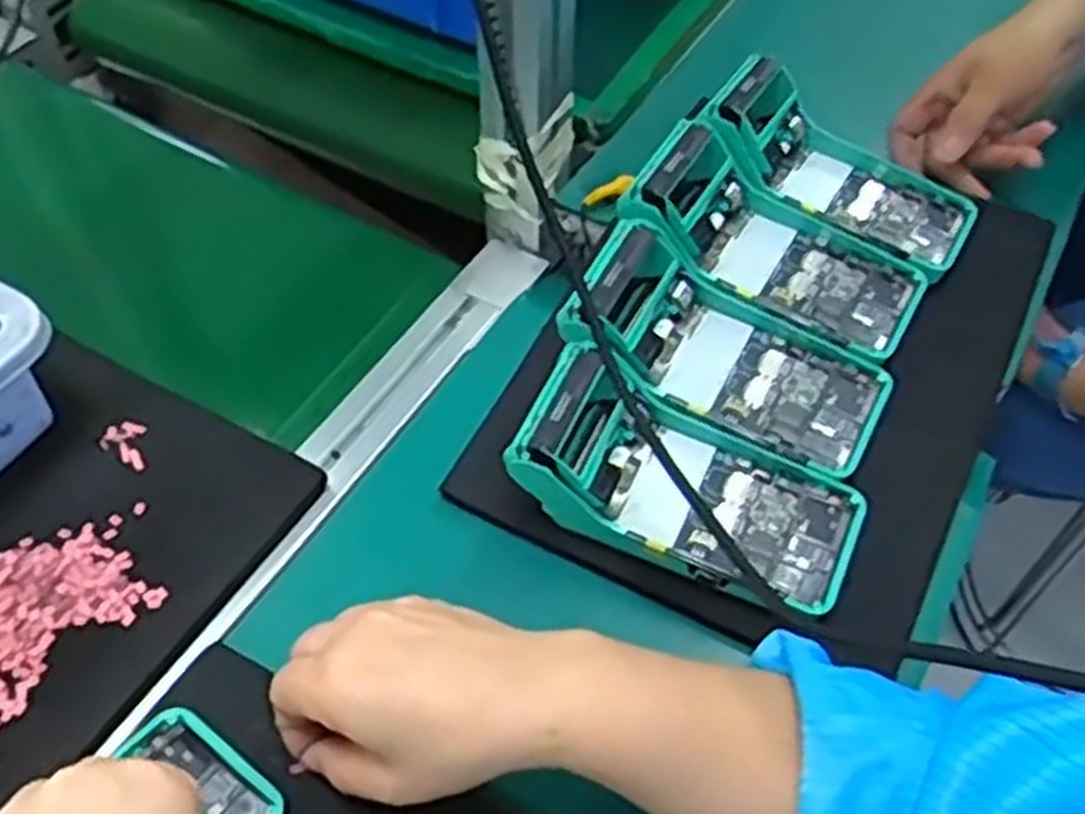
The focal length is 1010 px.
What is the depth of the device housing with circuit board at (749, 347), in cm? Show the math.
Edge pixels: (588, 272), (867, 443)
Real span ≈ 17.6 cm
Span in the image = √((867 − 588)² + (443 − 272)²) = 327 px
Depth = focal length × real span ÷ span in the image = 1010 × 17.6 ÷ 327 = 54.4 cm
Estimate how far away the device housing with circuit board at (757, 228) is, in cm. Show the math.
Edge pixels: (650, 163), (901, 338)
Real span ≈ 17.5 cm
Span in the image = √((901 − 650)² + (338 − 163)²) = 306 px
Depth = focal length × real span ÷ span in the image = 1010 × 17.5 ÷ 306 = 57.8 cm
